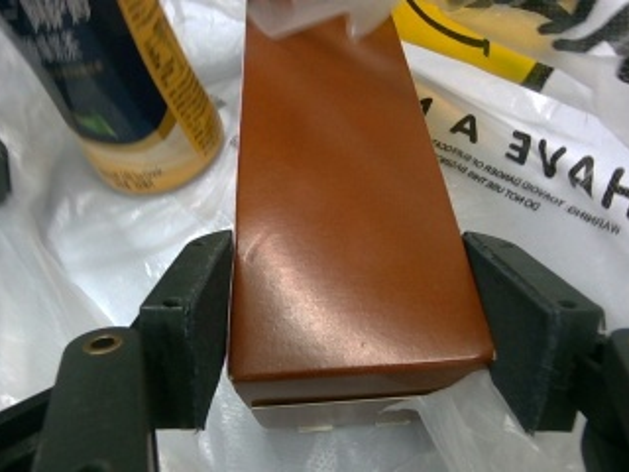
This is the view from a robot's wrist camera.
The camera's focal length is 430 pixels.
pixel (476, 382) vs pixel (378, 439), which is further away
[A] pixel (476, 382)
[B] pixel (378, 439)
B
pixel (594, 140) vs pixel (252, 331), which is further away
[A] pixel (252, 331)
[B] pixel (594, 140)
B
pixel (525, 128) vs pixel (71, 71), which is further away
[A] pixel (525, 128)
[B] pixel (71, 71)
A
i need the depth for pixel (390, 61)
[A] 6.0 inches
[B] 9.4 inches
A
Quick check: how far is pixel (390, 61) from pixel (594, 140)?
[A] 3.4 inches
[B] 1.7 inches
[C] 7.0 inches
A
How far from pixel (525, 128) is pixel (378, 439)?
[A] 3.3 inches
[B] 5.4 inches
B
